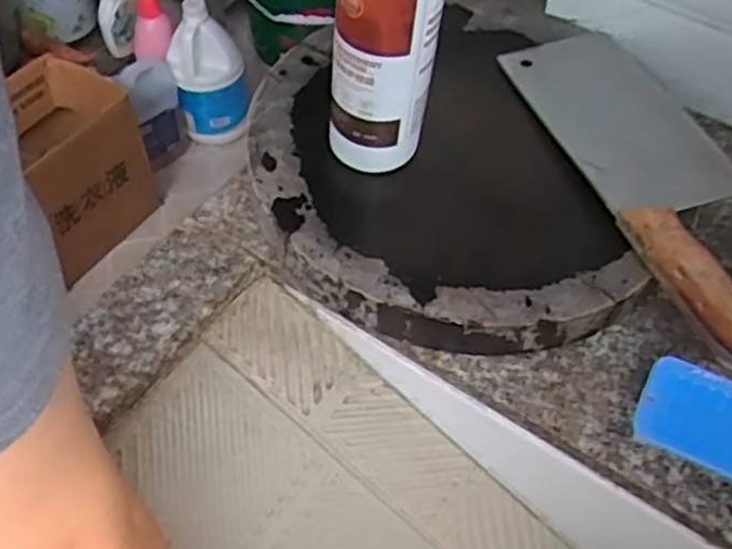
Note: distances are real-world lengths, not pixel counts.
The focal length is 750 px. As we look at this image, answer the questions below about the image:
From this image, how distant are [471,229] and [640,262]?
11.5 cm

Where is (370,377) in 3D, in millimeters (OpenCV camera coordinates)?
(3, 74, 539)

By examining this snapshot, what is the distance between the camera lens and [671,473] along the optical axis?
0.443 metres

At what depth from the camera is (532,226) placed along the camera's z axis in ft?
1.738

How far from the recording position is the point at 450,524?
1.719 feet

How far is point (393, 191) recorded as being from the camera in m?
0.551

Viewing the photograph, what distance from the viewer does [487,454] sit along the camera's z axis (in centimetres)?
53.8

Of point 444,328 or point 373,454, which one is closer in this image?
point 444,328

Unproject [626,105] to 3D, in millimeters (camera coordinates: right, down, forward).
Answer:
(206, -133, 605)

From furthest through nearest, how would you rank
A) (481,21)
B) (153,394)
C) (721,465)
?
1. (481,21)
2. (153,394)
3. (721,465)

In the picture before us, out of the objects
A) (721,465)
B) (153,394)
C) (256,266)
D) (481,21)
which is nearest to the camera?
(721,465)

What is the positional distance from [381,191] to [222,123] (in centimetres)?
116.8

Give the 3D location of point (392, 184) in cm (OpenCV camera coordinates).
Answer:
(1.9, -6.5, 54.9)

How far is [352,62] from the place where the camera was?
1.523ft

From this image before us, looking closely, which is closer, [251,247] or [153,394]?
[153,394]

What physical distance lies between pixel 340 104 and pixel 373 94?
0.029 metres

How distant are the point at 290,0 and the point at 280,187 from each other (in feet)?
3.910

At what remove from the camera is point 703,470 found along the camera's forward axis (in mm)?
440

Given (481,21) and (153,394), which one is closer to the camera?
(153,394)

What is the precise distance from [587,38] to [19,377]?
578 mm

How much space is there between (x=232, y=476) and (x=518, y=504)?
0.696ft

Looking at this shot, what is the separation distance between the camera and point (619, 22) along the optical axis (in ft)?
2.081

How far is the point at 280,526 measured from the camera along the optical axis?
1.572ft
